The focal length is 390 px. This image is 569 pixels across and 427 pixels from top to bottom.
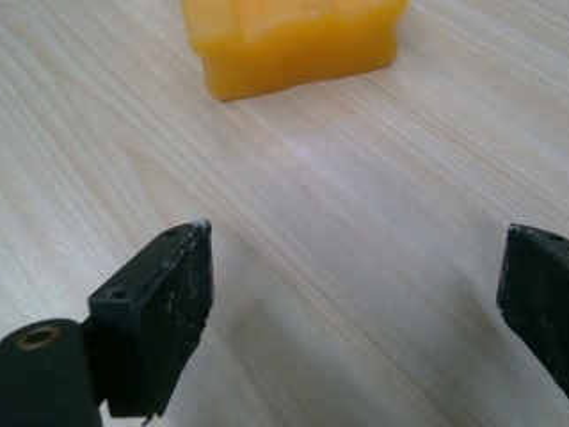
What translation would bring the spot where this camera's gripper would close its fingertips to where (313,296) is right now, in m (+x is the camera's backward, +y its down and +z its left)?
(-0.002, 0.018, 0.010)

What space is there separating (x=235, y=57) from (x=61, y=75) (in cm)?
7.9

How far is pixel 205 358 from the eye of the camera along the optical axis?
0.11 m

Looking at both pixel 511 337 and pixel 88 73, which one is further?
pixel 88 73

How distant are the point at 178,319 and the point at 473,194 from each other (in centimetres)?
9.7

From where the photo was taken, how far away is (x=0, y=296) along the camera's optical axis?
123mm

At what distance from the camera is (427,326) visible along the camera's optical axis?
10.7 centimetres

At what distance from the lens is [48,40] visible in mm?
168

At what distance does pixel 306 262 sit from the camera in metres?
0.12

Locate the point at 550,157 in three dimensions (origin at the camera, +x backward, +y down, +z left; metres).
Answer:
(-0.124, -0.019, -0.091)

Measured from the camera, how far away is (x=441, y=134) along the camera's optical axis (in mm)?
132

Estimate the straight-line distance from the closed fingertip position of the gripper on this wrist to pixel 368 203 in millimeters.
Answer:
18

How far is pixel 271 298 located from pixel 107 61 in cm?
11.7

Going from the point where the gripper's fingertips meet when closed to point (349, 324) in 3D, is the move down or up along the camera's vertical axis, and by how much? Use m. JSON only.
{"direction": "down", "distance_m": 0.025}

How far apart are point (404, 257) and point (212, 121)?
8.2 centimetres

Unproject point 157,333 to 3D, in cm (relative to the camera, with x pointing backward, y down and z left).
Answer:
(-6.8, 2.1, 2.2)

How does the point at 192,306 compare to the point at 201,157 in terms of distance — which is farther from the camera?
the point at 201,157

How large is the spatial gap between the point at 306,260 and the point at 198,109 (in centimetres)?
7.1

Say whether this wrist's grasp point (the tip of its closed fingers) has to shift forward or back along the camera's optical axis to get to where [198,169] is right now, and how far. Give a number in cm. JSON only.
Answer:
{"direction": "forward", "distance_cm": 2.4}

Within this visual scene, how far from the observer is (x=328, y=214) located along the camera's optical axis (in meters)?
0.12

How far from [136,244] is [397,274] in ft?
0.27

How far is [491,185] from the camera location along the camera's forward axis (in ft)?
0.40

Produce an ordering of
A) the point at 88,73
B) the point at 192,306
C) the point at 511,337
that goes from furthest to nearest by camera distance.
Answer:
the point at 88,73 > the point at 511,337 > the point at 192,306

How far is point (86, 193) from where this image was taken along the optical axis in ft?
0.44

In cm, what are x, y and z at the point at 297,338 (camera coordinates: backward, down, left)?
(-10.9, 3.5, -0.4)

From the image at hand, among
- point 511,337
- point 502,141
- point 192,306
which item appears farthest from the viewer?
point 502,141

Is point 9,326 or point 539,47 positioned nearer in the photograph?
point 9,326
